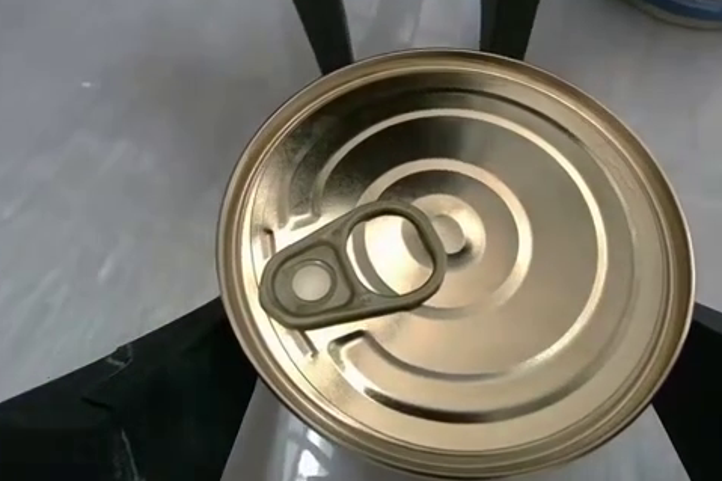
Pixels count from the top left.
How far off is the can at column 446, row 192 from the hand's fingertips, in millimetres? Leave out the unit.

31

